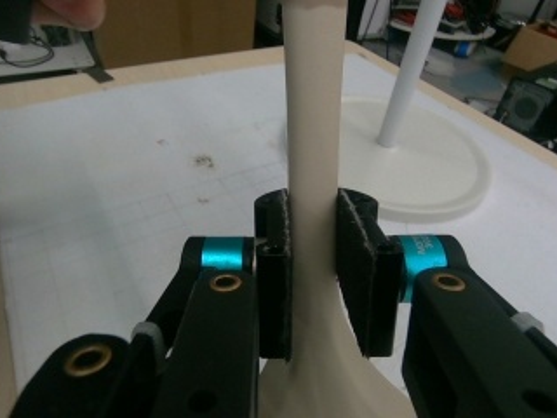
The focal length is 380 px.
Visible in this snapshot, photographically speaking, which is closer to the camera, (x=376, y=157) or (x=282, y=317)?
(x=282, y=317)

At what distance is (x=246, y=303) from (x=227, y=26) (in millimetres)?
2049

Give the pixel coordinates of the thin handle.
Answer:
[310, 131]

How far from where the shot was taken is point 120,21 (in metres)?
1.607

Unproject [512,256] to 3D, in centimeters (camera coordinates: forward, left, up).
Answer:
(30.4, -18.7, -3.8)

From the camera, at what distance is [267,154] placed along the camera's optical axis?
0.375m

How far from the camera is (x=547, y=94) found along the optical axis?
139.1 cm

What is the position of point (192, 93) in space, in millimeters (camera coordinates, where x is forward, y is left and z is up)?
(457, 105, 141)

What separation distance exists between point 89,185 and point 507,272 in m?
0.343

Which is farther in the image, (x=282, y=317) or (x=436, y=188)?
(x=436, y=188)

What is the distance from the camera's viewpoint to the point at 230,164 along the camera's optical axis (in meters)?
0.358

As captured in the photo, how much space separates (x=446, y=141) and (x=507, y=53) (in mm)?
2516

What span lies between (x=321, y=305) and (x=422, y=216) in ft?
0.777

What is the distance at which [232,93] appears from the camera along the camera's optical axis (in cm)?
46.7

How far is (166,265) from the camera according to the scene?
26.3cm

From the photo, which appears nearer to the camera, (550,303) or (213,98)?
(550,303)

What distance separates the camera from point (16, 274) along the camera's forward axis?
245mm

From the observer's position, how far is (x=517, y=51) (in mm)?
2334
